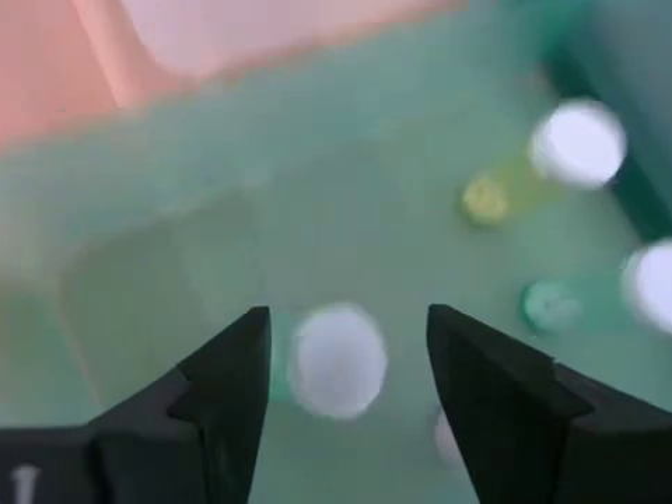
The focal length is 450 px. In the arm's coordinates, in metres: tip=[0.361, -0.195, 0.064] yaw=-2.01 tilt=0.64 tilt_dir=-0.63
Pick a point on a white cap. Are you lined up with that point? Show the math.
White cap: pixel (578, 142)
Going straight down, the gripper lands at: (314, 349)
Gap right in the picture ≈ 0.076 m
Gap up in the picture ≈ 0.061 m
Picture right, in the arm's axes = (cos(yaw), sin(yaw)) = (cos(-2.01), sin(-2.01)) = (-0.425, -0.905)
Picture up, in the arm's axes = (-sin(yaw), cos(yaw)) = (0.905, -0.425)
Move = gap right * picture right + gap up * picture up = 0.076 * (-0.425, -0.905) + 0.061 * (0.905, -0.425) = (0.023, -0.095) m
Target = tip + move = (0.361, -0.195) + (0.023, -0.095) = (0.384, -0.290) m
Length of the move = sqrt(0.023^2 + (-0.095)^2) = 0.098 m
Lined up (within 0.02 m)? 0.098 >= 0.02, so no
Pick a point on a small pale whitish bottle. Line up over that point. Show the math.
Small pale whitish bottle: pixel (658, 294)
Going straight down, the gripper lands at: (314, 349)
Gap right in the picture ≈ 0.098 m
Gap up in the picture ≈ 0.013 m
Picture right, in the arm's axes = (cos(yaw), sin(yaw)) = (cos(-2.01), sin(-2.01)) = (-0.425, -0.905)
Picture up, in the arm's axes = (-sin(yaw), cos(yaw)) = (0.905, -0.425)
Move = gap right * picture right + gap up * picture up = 0.098 * (-0.425, -0.905) + 0.013 * (0.905, -0.425) = (-0.030, -0.094) m
Target = tip + move = (0.361, -0.195) + (-0.030, -0.094) = (0.331, -0.289) m
Length of the move = sqrt((-0.030)^2 + (-0.094)^2) = 0.099 m
Lined up already (within 0.02 m)? 0.099 >= 0.02, so no
